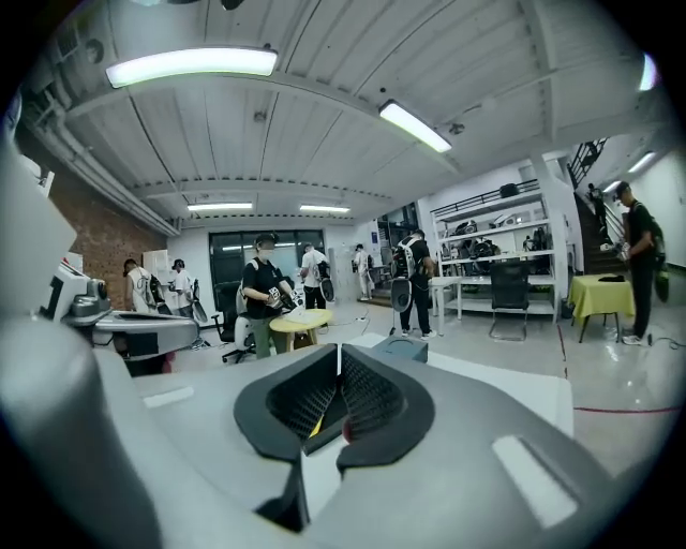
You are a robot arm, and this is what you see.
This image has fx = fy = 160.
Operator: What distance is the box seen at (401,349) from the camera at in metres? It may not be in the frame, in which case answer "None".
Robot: 0.47 m.
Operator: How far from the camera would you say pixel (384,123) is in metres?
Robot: 1.43 m.
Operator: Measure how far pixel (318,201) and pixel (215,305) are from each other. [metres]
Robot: 4.02 m.
